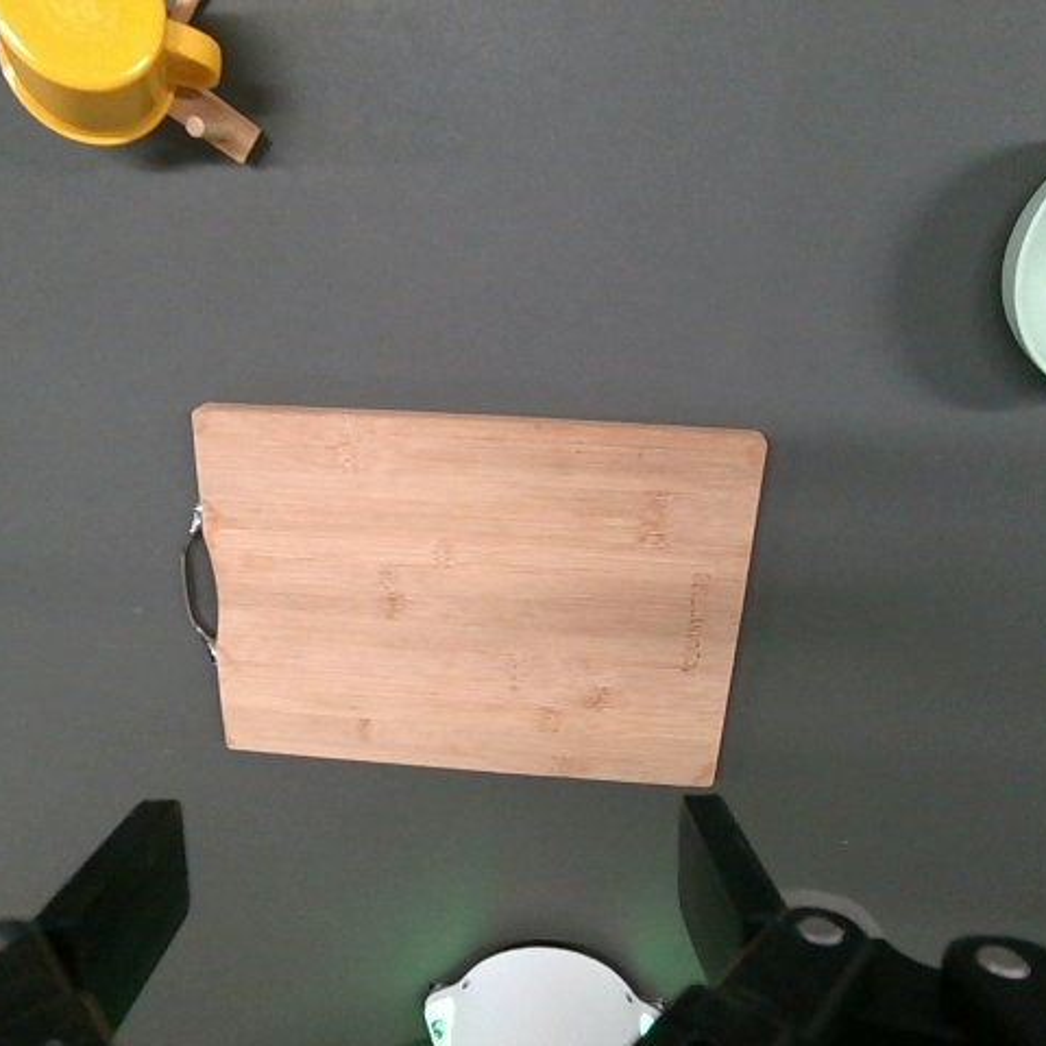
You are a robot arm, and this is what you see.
the wooden cutting board at pixel 469,593 how wide
(Unit: centimetres) 32.5 centimetres
Which is the more distant of the yellow cup at pixel 96,66 and the wooden cutting board at pixel 469,593? the wooden cutting board
